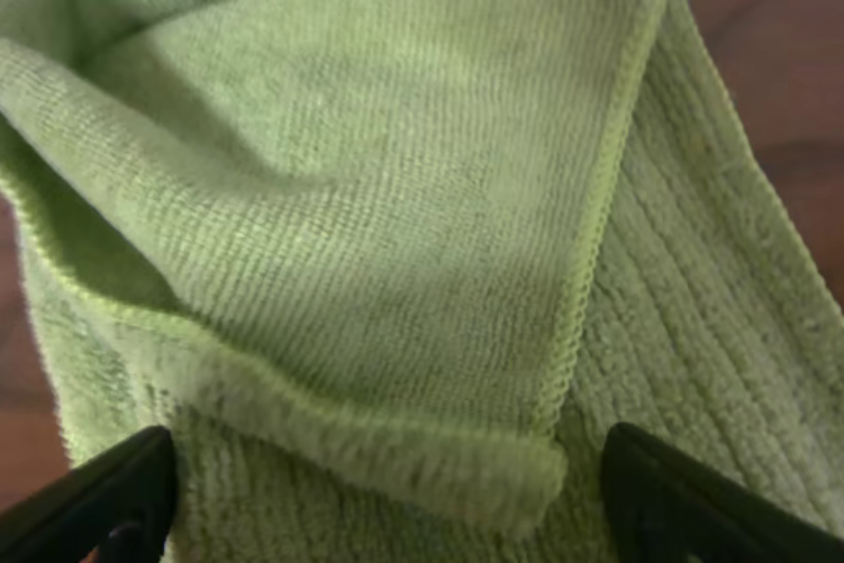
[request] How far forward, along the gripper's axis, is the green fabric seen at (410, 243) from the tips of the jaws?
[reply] 1.0 in
